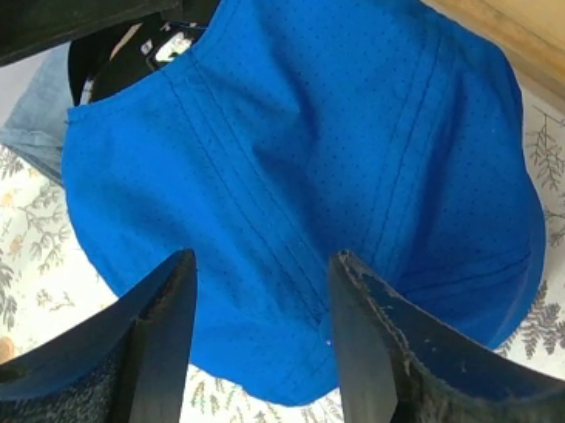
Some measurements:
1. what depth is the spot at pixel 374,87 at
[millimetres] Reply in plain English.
The depth is 199 mm.
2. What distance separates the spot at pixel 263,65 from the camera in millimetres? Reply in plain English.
Somewhere near 207 mm.
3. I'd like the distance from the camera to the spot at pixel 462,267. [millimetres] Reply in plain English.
I'd estimate 212 mm.
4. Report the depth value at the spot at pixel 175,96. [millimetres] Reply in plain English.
That's 218 mm.
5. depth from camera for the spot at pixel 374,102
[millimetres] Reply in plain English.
Roughly 199 mm.
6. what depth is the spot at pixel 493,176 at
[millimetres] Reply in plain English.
Depth: 206 mm.
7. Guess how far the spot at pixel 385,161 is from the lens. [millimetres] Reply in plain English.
I'd say 196 mm.
